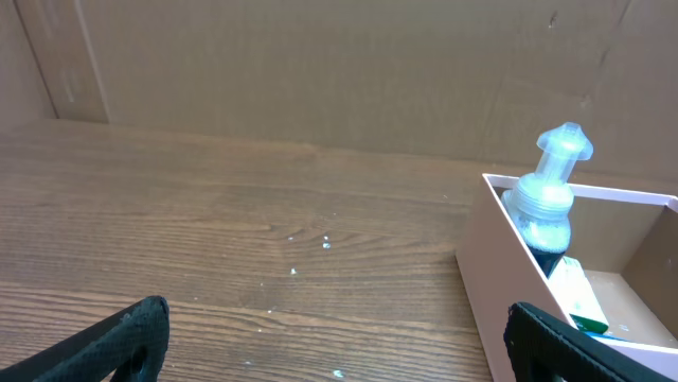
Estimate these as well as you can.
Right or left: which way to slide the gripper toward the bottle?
right
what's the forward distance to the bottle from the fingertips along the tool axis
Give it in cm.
15.7
